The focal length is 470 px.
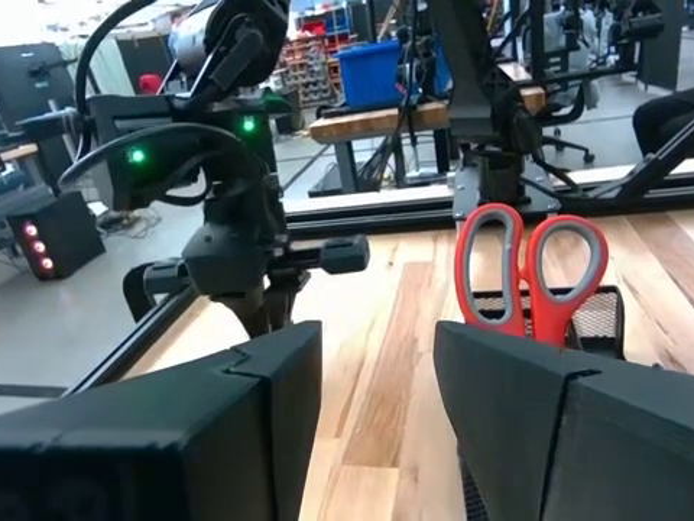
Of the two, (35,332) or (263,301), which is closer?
(263,301)

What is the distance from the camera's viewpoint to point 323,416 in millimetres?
342

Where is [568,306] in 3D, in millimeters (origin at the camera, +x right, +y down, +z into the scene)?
(108, 22, 228)

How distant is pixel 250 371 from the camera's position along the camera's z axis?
6.3 centimetres

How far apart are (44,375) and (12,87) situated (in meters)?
2.495

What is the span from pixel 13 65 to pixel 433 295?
417.0 cm

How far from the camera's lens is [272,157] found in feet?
1.108

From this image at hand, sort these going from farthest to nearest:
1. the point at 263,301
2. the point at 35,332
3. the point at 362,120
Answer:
1. the point at 35,332
2. the point at 362,120
3. the point at 263,301

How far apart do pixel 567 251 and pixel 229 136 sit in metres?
0.372

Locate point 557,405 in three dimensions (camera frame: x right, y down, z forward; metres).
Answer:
(0.027, 0.019, 0.061)

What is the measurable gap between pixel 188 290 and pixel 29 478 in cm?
53.7

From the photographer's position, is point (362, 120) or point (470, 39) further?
point (362, 120)

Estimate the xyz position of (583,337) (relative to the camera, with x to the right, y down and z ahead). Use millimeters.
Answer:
(179, 59, 354)

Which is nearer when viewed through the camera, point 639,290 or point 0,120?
point 639,290

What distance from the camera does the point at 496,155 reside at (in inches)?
22.38

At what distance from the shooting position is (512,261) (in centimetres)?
24.5

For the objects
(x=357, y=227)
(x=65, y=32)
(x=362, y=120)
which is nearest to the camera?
(x=357, y=227)

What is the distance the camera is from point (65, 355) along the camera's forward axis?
7.171 ft

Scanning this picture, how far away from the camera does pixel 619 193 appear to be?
1.778ft

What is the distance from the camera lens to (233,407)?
50 millimetres

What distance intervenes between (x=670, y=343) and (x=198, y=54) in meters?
0.392

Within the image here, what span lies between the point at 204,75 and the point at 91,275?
3136 mm

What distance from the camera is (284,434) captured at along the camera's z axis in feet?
0.229
